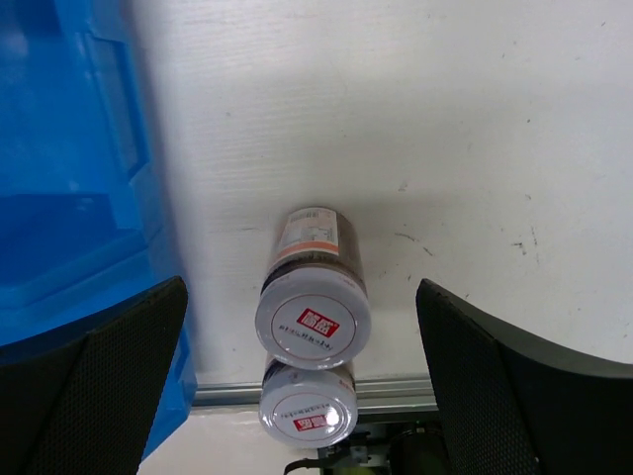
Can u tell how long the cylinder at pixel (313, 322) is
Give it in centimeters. 10.4
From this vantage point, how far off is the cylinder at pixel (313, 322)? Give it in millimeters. 201
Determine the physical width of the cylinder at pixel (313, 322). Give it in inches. 2.1
